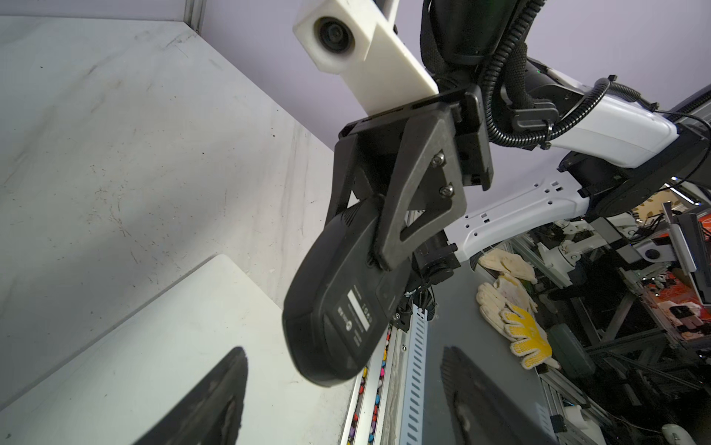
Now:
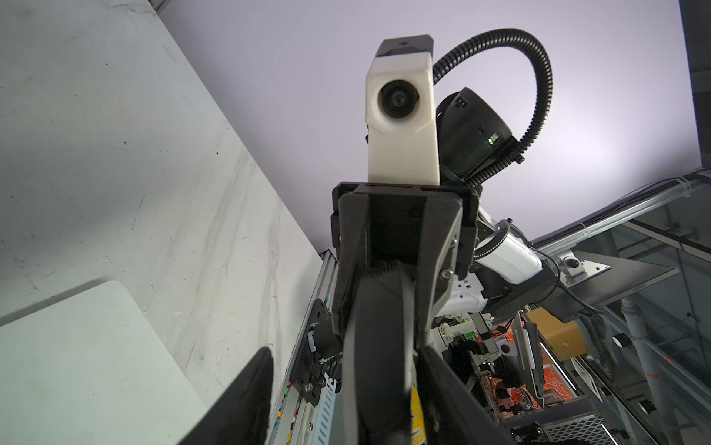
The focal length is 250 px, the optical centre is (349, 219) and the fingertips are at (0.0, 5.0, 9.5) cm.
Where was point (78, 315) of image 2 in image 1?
[205, 280]
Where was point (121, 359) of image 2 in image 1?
[238, 305]
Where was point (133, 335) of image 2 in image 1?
[242, 289]
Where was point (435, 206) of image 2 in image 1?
[412, 127]
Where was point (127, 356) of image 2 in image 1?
[242, 303]
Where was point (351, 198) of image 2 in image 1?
[343, 142]
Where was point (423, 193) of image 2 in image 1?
[408, 114]
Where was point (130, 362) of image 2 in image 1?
[245, 307]
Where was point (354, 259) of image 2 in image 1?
[338, 201]
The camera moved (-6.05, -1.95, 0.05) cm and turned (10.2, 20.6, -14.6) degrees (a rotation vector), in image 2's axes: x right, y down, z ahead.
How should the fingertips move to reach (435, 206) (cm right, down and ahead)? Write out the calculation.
In image 1: (412, 127)
Lens distortion: small
With the camera's turn undone = (412, 127) rotated by (-10.2, -20.6, 14.6) degrees = (335, 183)
Shift in x = 335 - 435 = -100 px
Pixels from centre = 335 - 349 = -14 px
Depth = (focal length × move right - pixels from centre × move ahead) / shift = (250 × (-6.05) - (-14) × 0.05) / (-100) = (-1512.5 - (-0.7)) / (-100) = -1511.8 / (-100) = 15.1 cm
Right of the camera = (x - centre x) × depth / focal length = (435 - 349) × 15.1 / 250 = 5.2 cm
Down from the camera = (y - centre y) × depth / focal length = (206 - 219) × 15.1 / 250 = -0.8 cm
Offset = (right, down, depth) - fingertips = (5.2, -0.8, 15.1) - (0.0, 5.0, 9.5) = (5.2, -5.8, 5.6) cm
If I closed now, would that point be between the fingertips? no
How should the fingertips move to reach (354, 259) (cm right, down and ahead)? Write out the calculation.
In image 1: (338, 201)
Lens distortion: small
With the camera's turn undone = (338, 201) rotated by (-10.2, -20.6, 14.6) degrees = (243, 231)
Shift in x = 243 - 354 = -111 px
Pixels from centre = 243 - 349 = -106 px
Depth = (focal length × move right - pixels from centre × move ahead) / shift = (250 × (-6.05) - (-106) × 0.05) / (-111) = (-1512.5 - (-5.3)) / (-111) = -1507.2 / (-111) = 13.6 cm
Right of the camera ≈ 0.3 cm
Down from the camera ≈ 2.0 cm
Offset = (right, down, depth) - fingertips = (0.3, 2.0, 13.6) - (0.0, 5.0, 9.5) = (0.3, -3.0, 4.1) cm
If I closed now, would that point be between the fingertips? no
